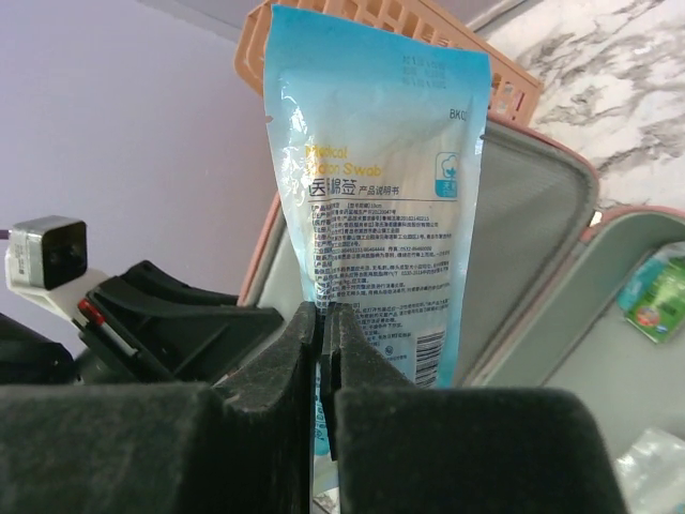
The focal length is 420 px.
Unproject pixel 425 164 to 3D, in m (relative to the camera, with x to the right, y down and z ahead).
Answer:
(0.027, -0.032, 0.142)

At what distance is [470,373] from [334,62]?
31.6 cm

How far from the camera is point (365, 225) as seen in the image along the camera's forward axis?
0.458 ft

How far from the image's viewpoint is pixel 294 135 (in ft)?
0.434

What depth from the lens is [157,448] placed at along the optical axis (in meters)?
0.031

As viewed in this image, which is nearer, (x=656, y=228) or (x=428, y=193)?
(x=428, y=193)

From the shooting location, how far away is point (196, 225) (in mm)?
687

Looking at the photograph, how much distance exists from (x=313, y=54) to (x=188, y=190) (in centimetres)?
60.9

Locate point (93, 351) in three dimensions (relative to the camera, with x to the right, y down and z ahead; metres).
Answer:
(-0.164, 0.061, 0.273)

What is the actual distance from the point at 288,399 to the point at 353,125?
0.302ft

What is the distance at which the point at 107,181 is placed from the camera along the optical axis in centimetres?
62.1

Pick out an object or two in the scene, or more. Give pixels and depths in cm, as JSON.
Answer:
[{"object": "swab packet", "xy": [375, 182], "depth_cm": 13.8}]

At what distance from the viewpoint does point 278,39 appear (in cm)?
12.6

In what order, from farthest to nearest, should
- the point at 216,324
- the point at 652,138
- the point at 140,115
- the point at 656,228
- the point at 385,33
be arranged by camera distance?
the point at 140,115 > the point at 652,138 > the point at 656,228 > the point at 216,324 > the point at 385,33

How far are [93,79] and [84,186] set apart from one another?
16.1cm

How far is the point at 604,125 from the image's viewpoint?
41.0 cm

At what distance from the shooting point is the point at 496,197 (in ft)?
0.933

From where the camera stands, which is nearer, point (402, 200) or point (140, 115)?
point (402, 200)
